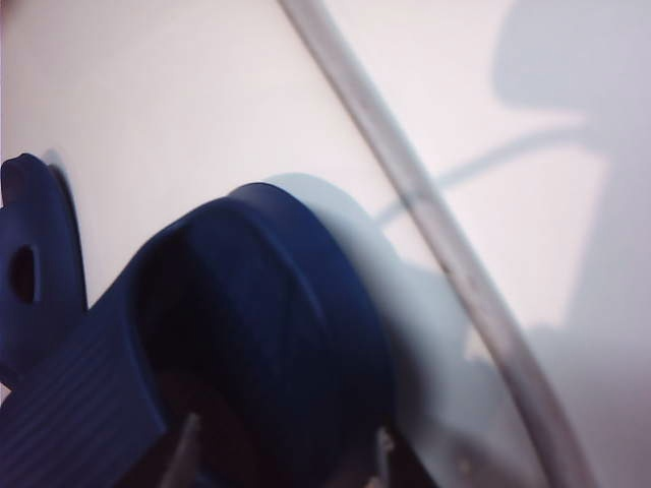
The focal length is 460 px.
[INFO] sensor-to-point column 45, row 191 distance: 0.327 m
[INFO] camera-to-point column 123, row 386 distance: 0.136 m
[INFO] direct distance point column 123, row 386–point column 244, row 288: 0.045 m
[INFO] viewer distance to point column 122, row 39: 0.257 m
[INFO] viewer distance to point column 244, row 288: 0.137 m
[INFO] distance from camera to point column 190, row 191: 0.209 m
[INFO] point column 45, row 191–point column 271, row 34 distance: 0.249 m
